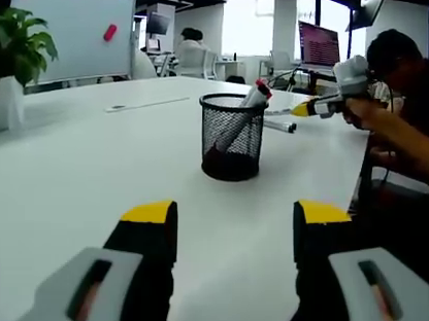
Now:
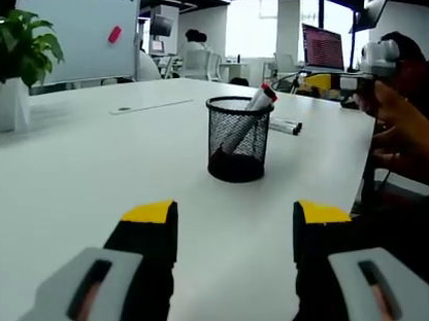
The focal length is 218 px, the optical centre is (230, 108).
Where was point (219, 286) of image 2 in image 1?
[213, 287]
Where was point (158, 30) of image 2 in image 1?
[154, 28]
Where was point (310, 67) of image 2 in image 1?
[307, 65]
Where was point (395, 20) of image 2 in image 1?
[392, 17]
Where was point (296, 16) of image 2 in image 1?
[293, 14]
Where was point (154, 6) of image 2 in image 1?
[150, 4]
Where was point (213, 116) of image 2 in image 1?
[207, 114]
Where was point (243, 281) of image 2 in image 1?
[238, 282]
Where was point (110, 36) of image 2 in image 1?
[106, 34]
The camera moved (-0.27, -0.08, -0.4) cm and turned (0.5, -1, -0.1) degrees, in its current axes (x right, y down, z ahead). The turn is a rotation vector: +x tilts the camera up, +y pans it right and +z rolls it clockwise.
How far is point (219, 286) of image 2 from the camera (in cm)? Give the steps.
Match in image 1: (213, 287)
Lens distortion: too large to triangulate
Depth by eye ≈ 12.4 cm
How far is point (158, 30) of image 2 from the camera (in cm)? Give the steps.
Match in image 1: (154, 28)
Lens distortion: too large to triangulate
Depth by eye ≈ 352.3 cm
